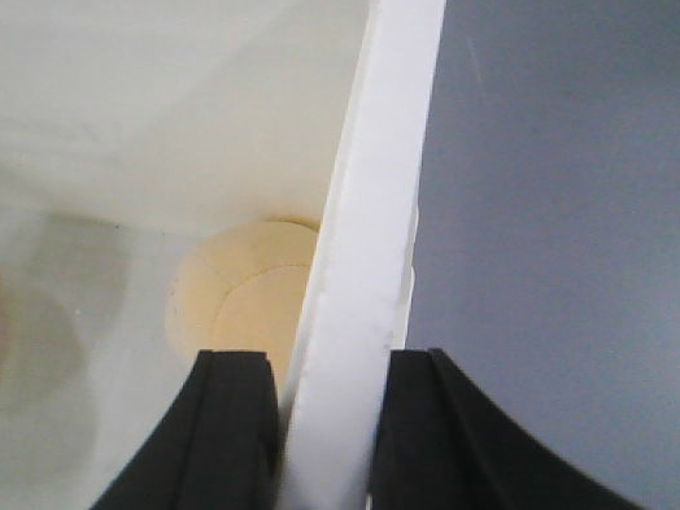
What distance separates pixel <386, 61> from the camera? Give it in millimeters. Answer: Somewhere near 122 mm.
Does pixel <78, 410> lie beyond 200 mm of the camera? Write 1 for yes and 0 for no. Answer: 1
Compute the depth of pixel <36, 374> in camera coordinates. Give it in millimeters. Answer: 348 mm.
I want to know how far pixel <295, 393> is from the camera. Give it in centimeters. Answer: Pixel <295, 393> sits about 10 cm away.
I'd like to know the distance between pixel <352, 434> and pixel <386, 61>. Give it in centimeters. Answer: They're about 7 cm apart.
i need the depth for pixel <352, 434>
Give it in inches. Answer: The depth is 4 in.
